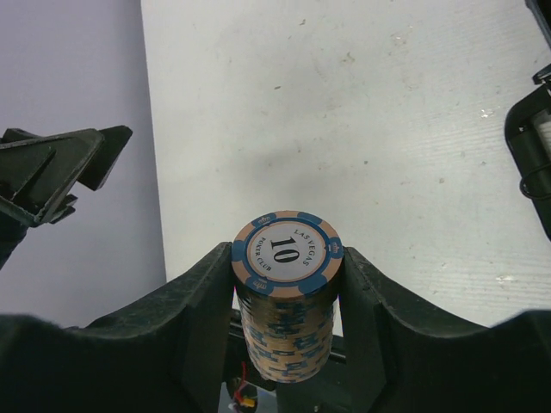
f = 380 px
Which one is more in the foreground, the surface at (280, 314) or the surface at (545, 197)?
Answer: surface at (280, 314)
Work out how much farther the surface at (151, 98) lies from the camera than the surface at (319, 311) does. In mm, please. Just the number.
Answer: 689
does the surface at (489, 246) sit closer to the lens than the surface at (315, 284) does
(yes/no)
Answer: no
